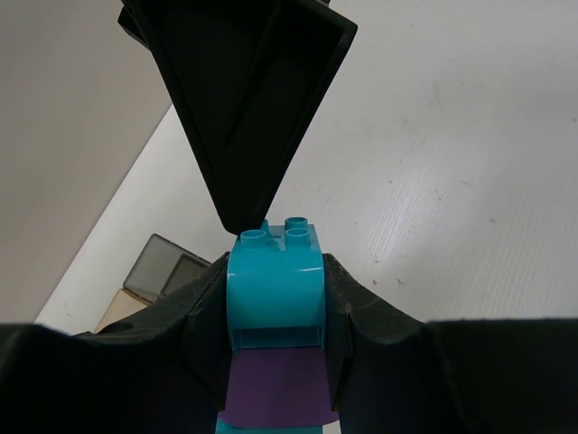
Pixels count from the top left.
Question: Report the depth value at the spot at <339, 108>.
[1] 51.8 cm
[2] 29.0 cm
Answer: 1

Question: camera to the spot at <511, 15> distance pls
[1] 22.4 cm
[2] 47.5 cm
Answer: 2

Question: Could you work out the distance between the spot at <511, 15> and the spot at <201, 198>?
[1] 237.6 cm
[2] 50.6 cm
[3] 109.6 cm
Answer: 2

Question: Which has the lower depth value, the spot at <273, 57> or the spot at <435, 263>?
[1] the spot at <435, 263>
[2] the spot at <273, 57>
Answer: 2

